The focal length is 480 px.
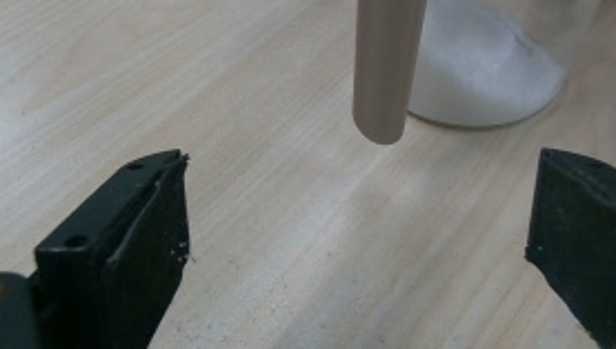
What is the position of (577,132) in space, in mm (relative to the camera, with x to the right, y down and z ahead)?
(101, -16, 176)

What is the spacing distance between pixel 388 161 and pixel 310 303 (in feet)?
0.195

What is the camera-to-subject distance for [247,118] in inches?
7.58

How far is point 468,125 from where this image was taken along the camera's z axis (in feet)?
0.583

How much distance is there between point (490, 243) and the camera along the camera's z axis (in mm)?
154

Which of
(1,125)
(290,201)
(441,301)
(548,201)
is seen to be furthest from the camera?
(1,125)

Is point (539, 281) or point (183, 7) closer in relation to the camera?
point (539, 281)

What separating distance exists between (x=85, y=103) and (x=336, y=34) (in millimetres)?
113

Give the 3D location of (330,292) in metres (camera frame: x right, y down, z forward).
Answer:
(0.007, 0.035, 0.148)

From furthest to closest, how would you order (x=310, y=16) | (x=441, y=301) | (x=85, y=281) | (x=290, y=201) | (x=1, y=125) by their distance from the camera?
(x=310, y=16) > (x=1, y=125) > (x=290, y=201) > (x=441, y=301) > (x=85, y=281)

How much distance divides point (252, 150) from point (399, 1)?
0.290 feet

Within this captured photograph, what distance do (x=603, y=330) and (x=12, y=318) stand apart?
0.087 m

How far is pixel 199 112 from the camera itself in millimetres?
196

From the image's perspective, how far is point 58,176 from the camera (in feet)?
0.595

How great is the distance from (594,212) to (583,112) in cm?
12.3

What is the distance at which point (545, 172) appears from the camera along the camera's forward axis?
0.298 ft

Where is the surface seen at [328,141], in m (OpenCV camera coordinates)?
(0.008, -0.013, 0.183)

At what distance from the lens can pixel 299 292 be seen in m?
0.149

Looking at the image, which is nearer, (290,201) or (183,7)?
(290,201)

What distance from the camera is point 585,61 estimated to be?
19.8cm

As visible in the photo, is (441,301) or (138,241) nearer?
(138,241)

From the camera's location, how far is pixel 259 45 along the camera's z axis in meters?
0.218

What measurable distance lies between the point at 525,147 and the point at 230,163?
0.358 feet
